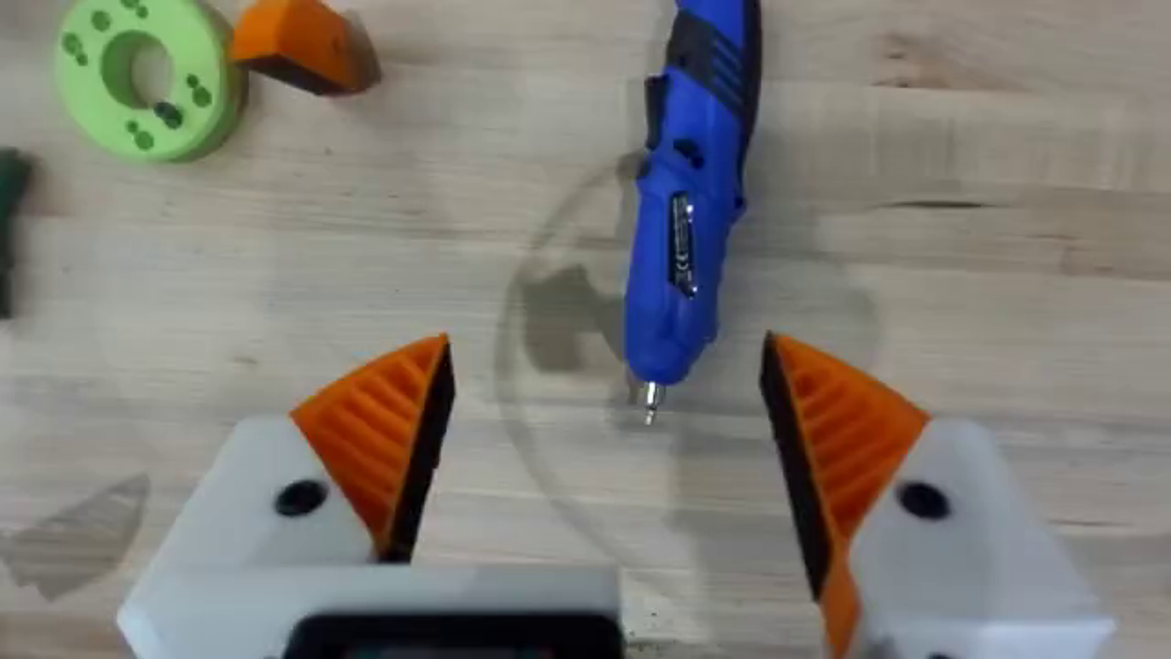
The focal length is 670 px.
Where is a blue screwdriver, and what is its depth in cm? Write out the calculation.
Pixel: (705, 88)
Endpoints: (639, 206), (741, 215)
Size in pixels = sqrt((741 - 639)^2 + (215 - 206)^2) = 102 px
Real size ≈ 5.0 cm
Depth = focal length * real size / size in pixels = 670 * 5.0 / 102 = 32.8 cm
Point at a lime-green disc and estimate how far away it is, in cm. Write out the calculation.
Pixel: (172, 129)
Endpoints: (57, 80), (244, 80)
Size in pixels = 244 - 57 = 187 px
Real size ≈ 9.0 cm
Depth = focal length * real size / size in pixels = 670 * 9.0 / 187 = 32.2 cm
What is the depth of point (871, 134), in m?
0.347
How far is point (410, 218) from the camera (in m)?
0.363
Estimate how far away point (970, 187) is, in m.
0.350
